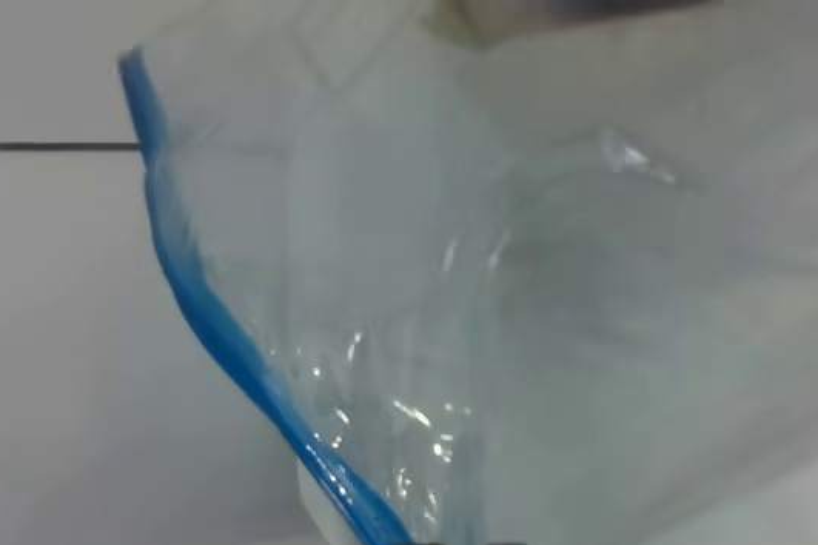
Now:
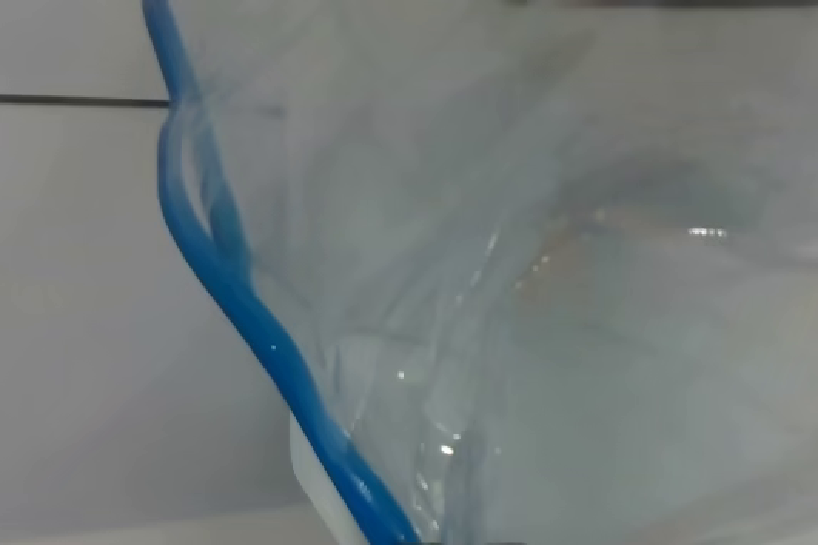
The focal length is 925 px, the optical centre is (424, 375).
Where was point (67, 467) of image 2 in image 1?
[81, 504]
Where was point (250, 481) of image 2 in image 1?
[260, 512]
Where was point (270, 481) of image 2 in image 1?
[280, 511]
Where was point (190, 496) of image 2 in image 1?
[202, 529]
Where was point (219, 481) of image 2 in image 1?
[230, 513]
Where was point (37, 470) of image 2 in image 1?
[52, 508]
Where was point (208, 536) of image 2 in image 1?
out of view
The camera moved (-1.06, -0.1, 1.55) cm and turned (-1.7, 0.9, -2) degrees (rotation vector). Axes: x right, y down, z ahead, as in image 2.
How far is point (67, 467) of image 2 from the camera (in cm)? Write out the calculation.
Same point in image 1: (81, 504)
Lens distortion: small
Corrected for the turn = (81, 504) rotated by (1.7, -0.9, 2) degrees = (62, 465)
Parallax in x = 62 − 67 = -5 px, too small to triangulate
Depth ≈ 79.0 cm
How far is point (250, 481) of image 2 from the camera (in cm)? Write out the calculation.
Same point in image 1: (260, 512)
Lens distortion: small
Corrected for the turn = (260, 512) rotated by (1.7, -0.9, 2) degrees = (241, 478)
Parallax in x = 241 − 250 = -9 px, too small to triangulate
Depth ≈ 87.6 cm
